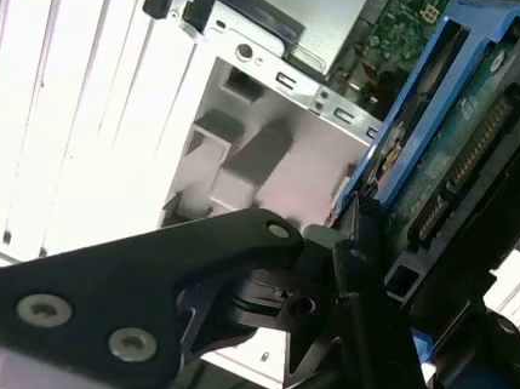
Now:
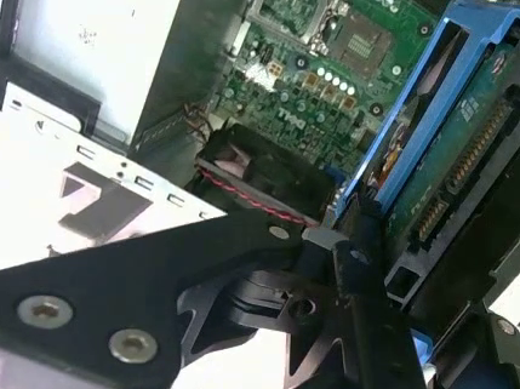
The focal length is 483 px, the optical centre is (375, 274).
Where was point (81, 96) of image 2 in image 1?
[286, 18]
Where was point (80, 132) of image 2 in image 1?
[282, 58]
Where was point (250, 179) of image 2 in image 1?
hidden
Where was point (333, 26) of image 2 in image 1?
out of view
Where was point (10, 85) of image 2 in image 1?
[217, 4]
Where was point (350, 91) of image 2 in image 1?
hidden
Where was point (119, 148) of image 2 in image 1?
[314, 79]
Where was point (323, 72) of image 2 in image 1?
hidden
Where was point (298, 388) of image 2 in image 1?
on the gripper
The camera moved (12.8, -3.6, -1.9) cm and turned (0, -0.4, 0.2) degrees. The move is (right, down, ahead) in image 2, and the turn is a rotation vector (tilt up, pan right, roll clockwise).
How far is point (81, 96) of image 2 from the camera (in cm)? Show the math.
Match in image 1: (286, 18)
Lens distortion: small
With the camera's turn undone = (286, 18) rotated by (0, 0.4, -0.2) degrees = (289, 19)
Disparity in x = 289 - 81 = 208 px
Pixels from centre = 289 - 375 = -86 px
Depth = (focal length * move right - pixels from centre * move ahead) / disparity = (483 * 12.8 - (-86) * (-1.9)) / 208 = (6182.4 - 163.4) / 208 = 6019 / 208 = 28.9 cm
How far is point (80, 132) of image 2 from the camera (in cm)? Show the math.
Match in image 1: (282, 58)
Lens distortion: small
With the camera's turn undone = (282, 58) rotated by (0, 0.4, -0.2) degrees = (285, 59)
Disparity in x = 285 - 80 = 205 px
Pixels from centre = 285 - 375 = -90 px
Depth = (focal length * move right - pixels from centre * move ahead) / disparity = (483 * 12.8 - (-90) * (-1.9)) / 205 = (6182.4 - 171) / 205 = 6011.4 / 205 = 29.3 cm
